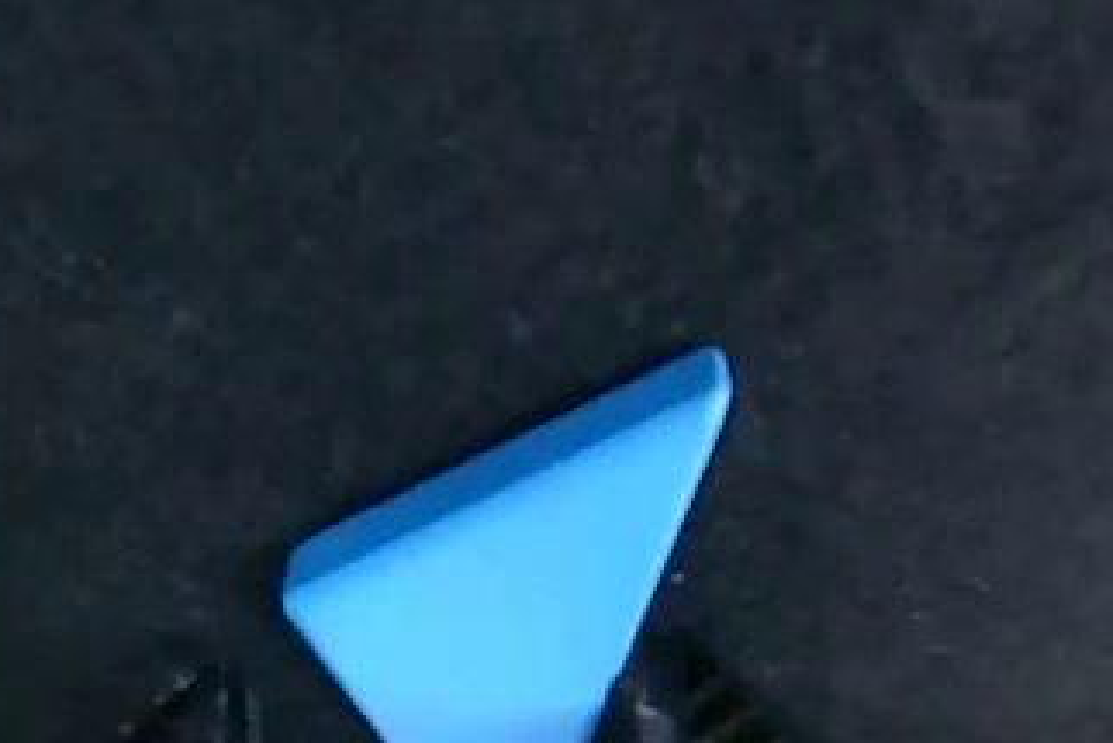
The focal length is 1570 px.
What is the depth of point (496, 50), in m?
0.099
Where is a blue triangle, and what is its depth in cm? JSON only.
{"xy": [475, 609], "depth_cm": 11.6}
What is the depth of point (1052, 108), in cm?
9.8
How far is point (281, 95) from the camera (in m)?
0.101
